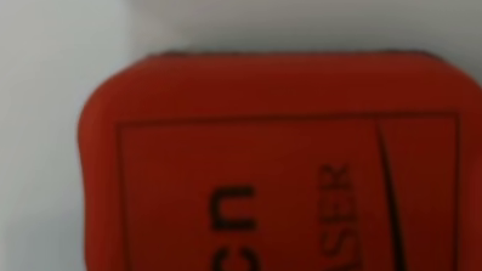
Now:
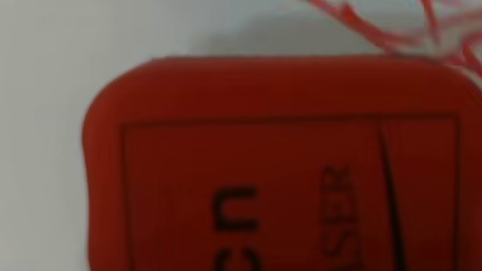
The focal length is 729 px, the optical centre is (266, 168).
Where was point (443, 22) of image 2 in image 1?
out of view
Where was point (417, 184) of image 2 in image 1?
moved
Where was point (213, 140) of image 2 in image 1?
moved
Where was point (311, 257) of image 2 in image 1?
moved
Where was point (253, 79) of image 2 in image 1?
moved
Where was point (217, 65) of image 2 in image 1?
moved
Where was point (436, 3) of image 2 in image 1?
out of view
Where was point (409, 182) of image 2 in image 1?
moved
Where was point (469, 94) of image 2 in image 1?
on the gripper
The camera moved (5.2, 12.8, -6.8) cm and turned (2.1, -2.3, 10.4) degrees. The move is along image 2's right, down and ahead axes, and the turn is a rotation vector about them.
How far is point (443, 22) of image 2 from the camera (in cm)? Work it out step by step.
Match in image 1: out of view, so can't triangulate
Depth ≈ 19.3 cm
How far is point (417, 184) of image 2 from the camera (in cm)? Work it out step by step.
Match in image 1: it moved, so can't triangulate
Depth ≈ 9.6 cm
